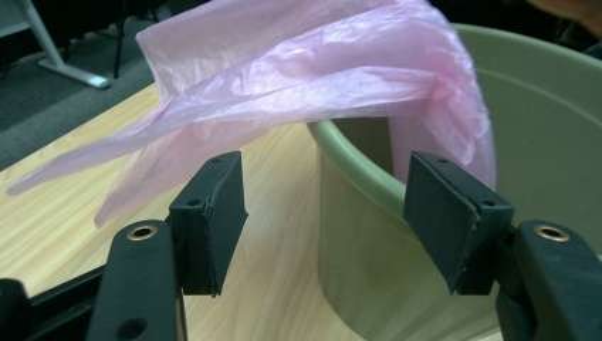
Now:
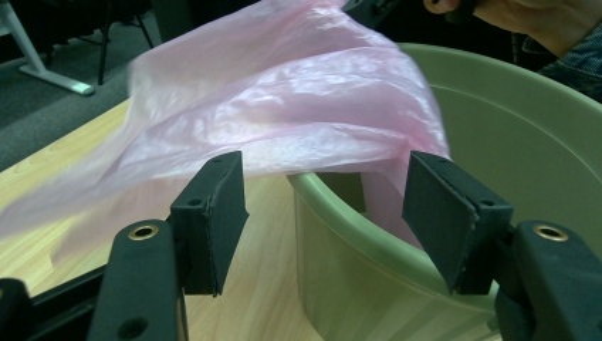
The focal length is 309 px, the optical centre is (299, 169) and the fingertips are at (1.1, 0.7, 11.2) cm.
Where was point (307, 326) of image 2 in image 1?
[327, 309]
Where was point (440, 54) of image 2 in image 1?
[475, 34]
